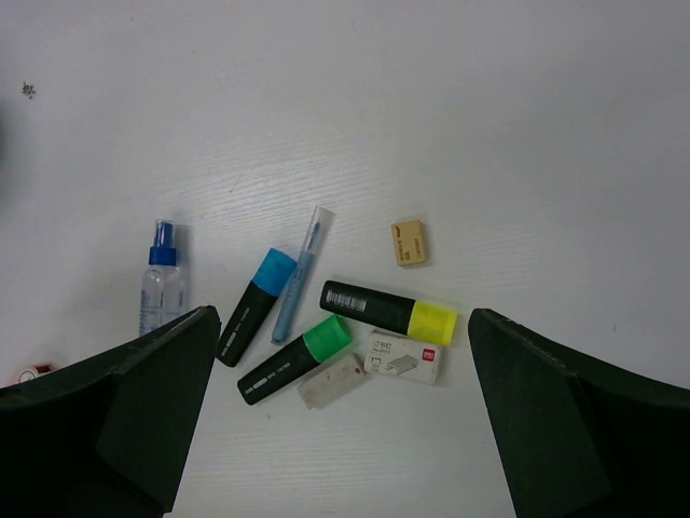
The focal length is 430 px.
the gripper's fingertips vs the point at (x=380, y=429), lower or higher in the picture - Higher.
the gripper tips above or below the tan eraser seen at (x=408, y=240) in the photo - Below.
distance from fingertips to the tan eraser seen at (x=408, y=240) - 183mm.
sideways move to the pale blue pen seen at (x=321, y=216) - 17mm left.
